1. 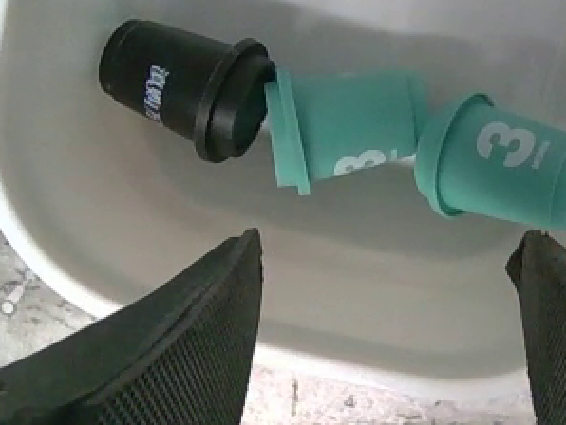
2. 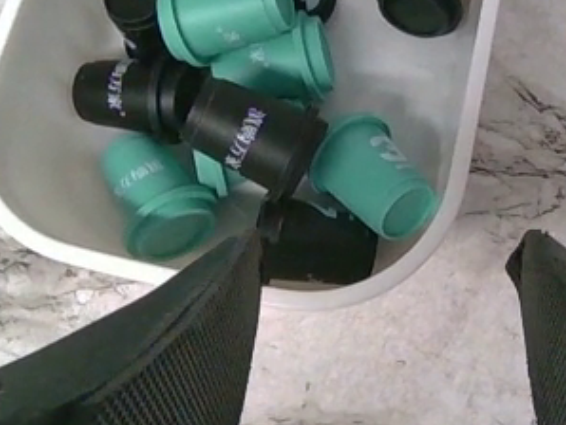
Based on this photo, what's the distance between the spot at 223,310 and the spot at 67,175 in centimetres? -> About 19.3 centimetres.
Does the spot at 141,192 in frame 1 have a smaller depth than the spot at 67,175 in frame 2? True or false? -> True.
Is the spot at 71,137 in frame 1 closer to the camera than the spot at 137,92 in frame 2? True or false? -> True.
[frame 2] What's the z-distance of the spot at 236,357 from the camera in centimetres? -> About 13.1 centimetres.
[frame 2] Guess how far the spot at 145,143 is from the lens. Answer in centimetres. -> About 28.9 centimetres.
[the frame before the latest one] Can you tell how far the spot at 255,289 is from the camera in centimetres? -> About 14.6 centimetres.
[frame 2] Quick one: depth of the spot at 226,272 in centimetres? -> About 12.4 centimetres.
